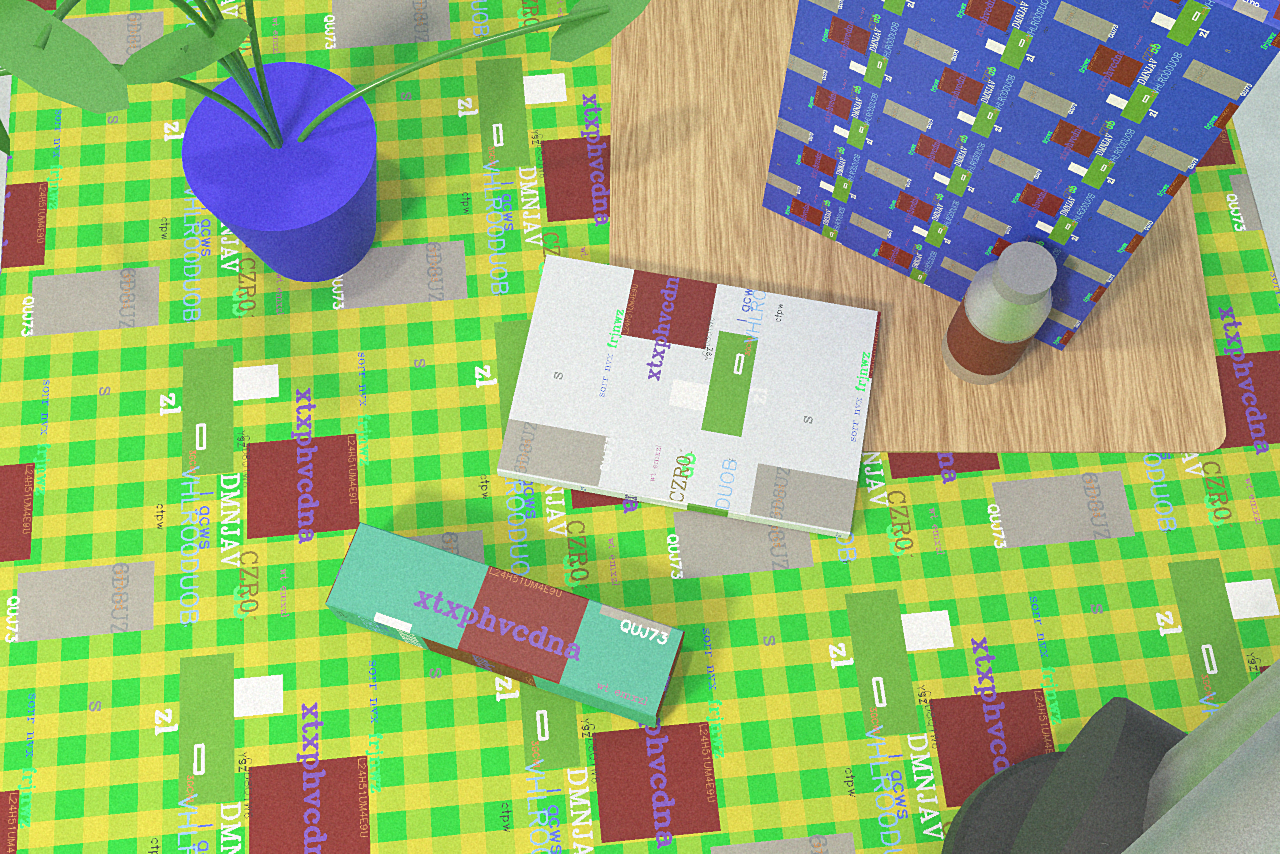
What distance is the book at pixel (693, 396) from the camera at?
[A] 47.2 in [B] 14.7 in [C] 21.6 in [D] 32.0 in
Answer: [D] 32.0 in
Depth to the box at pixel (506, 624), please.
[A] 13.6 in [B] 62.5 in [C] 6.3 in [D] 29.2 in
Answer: [D] 29.2 in
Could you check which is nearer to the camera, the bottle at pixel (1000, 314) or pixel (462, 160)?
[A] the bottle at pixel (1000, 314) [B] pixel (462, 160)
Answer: [A] the bottle at pixel (1000, 314)
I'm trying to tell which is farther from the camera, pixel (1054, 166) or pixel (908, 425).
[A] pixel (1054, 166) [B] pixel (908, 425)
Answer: [B] pixel (908, 425)
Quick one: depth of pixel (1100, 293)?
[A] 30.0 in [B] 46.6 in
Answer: [A] 30.0 in
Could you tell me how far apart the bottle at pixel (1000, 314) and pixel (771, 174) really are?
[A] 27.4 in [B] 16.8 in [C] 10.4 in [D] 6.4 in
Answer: [D] 6.4 in
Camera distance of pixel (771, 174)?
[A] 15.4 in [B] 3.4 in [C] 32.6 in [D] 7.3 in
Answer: [C] 32.6 in
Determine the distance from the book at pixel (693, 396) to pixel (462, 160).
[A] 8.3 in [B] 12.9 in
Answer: [A] 8.3 in
